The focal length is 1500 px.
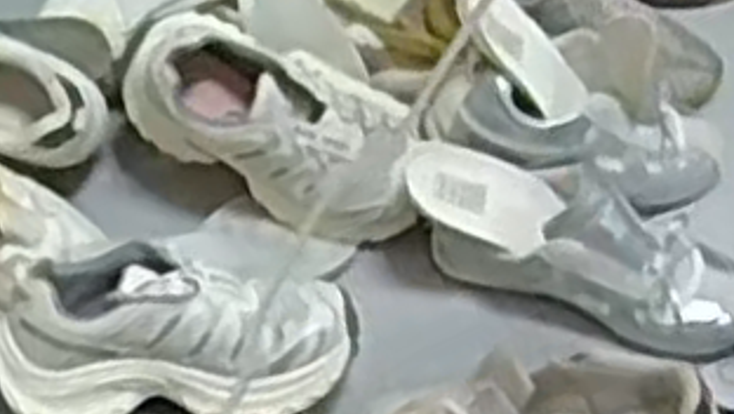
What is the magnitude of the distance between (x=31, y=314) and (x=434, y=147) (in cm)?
33.1

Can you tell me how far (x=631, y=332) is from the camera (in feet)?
3.695

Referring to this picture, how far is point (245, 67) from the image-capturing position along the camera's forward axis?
1194 millimetres

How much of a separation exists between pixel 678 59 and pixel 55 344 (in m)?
0.601

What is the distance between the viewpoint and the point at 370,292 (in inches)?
47.54

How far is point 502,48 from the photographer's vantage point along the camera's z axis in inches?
44.95

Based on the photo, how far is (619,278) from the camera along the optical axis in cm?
112.9

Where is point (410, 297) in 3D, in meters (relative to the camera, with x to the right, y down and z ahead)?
(0.035, 0.072, 1.199)

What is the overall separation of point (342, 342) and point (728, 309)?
0.983 ft

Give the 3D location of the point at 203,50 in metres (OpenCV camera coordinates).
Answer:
(-0.129, -0.124, 1.189)

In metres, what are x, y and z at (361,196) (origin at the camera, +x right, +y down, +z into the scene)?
(-0.005, -0.008, 1.206)

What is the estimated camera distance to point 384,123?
47.35 inches

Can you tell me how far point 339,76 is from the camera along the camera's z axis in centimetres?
121.3

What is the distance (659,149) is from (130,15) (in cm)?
44.7

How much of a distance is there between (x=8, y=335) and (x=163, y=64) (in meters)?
0.238

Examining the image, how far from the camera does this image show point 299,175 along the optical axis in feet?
3.878

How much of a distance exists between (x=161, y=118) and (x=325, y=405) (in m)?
0.267

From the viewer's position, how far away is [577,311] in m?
1.135
